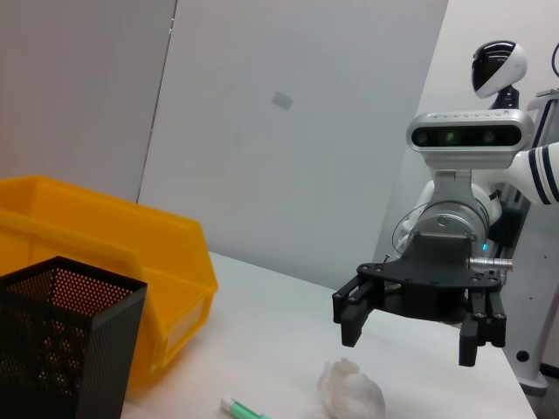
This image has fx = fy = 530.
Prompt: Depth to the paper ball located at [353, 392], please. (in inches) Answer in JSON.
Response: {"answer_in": 17.5}

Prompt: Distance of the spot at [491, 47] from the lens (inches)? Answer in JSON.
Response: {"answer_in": 77.0}

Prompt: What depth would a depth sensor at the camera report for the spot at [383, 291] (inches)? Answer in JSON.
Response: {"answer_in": 16.0}

